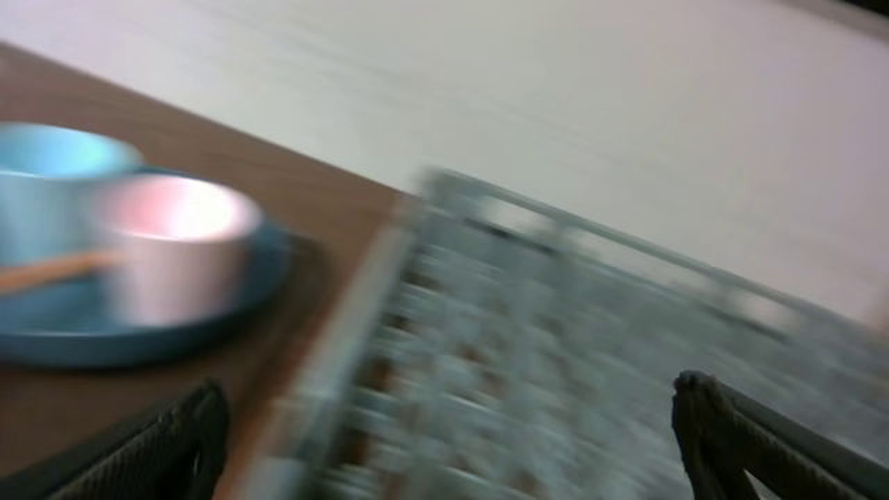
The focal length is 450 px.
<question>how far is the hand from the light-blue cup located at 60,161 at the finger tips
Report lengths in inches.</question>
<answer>13.2 inches</answer>
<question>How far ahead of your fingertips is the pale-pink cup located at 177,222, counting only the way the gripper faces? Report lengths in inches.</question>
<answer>8.0 inches</answer>
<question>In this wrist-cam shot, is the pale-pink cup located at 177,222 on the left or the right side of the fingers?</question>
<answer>left</answer>
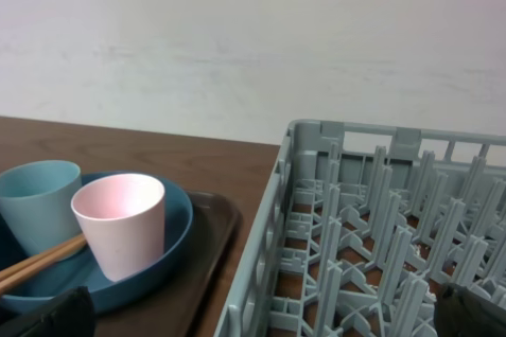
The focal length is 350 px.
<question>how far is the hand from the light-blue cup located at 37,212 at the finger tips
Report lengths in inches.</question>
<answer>10.8 inches</answer>
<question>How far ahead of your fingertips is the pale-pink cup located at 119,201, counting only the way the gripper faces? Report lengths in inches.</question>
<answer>8.6 inches</answer>
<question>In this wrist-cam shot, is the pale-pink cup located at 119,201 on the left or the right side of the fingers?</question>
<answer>left</answer>
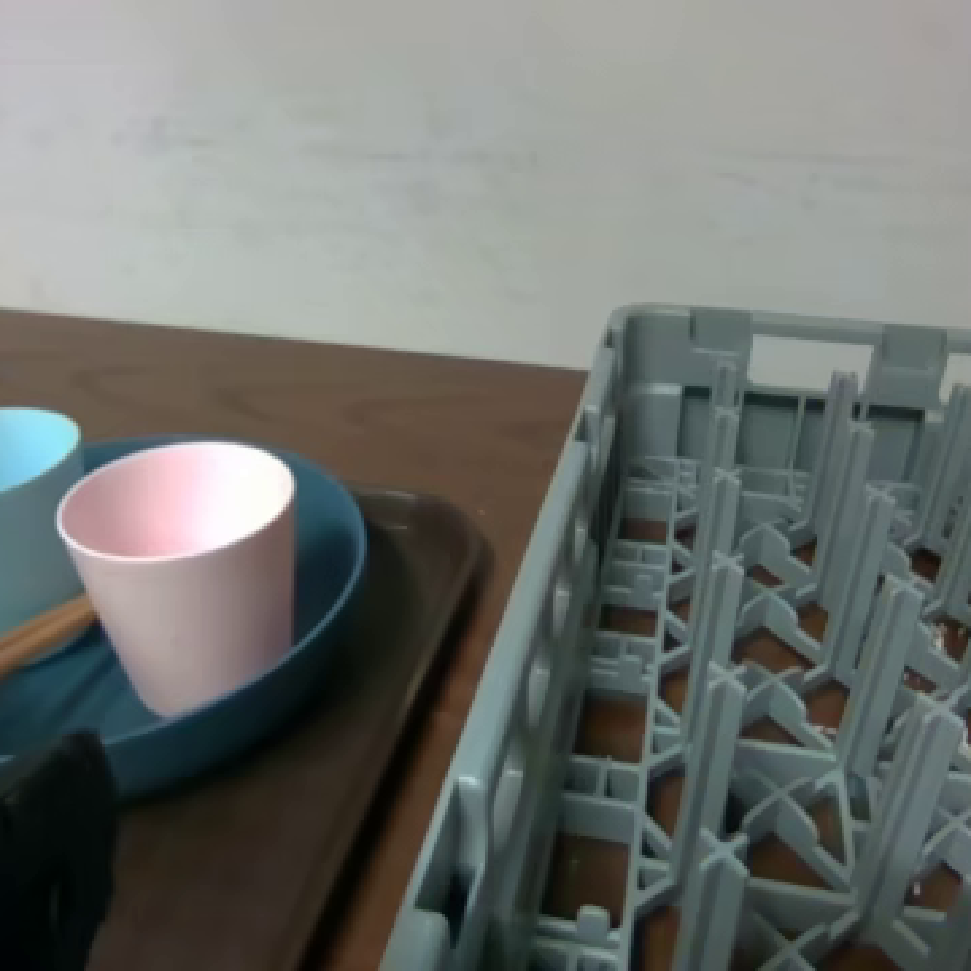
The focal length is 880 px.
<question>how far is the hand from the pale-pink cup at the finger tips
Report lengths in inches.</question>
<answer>10.4 inches</answer>
